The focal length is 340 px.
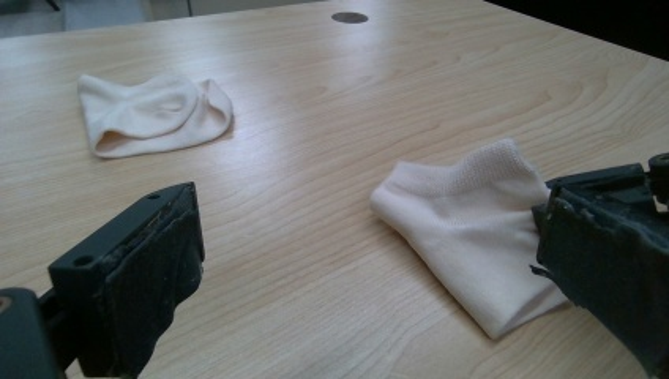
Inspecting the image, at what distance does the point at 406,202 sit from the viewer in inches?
6.97

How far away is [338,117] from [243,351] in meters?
0.183

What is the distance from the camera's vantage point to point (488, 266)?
0.154m

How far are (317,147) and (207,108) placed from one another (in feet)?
0.299

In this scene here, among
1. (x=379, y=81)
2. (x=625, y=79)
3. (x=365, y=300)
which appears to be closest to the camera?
(x=365, y=300)

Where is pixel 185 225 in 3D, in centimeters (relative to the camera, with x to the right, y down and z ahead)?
(-3.6, 0.8, 8.2)

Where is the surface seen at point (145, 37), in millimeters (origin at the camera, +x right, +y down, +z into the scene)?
(-210, -170, 379)

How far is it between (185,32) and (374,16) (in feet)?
0.803

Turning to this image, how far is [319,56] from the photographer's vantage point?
35.7cm

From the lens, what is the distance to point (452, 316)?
150 mm

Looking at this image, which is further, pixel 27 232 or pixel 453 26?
pixel 453 26

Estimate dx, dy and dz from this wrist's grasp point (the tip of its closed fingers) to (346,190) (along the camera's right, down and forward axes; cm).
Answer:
(-0.3, -0.7, 9.4)

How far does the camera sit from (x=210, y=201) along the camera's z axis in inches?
7.73

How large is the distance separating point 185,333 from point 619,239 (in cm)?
14.7

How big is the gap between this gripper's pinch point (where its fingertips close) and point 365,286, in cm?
6.0

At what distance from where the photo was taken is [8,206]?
0.614 feet

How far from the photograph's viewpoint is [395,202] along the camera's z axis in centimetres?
17.8

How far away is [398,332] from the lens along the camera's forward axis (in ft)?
0.475

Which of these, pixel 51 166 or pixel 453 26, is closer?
pixel 51 166

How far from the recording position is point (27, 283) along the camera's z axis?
0.505 feet

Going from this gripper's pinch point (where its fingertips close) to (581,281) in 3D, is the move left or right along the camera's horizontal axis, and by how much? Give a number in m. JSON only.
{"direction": "right", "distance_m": 0.045}

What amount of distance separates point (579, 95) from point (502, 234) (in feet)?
0.818

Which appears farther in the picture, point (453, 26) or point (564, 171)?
point (453, 26)

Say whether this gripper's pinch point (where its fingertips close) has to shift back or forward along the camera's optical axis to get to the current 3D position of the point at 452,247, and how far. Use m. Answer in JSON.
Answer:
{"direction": "forward", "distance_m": 0.047}

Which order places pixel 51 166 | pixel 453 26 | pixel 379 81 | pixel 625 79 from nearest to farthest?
pixel 51 166 < pixel 379 81 < pixel 625 79 < pixel 453 26

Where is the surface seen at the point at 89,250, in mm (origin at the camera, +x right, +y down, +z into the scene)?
(-44, 11, 61)

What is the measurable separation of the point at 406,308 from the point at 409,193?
0.191 ft
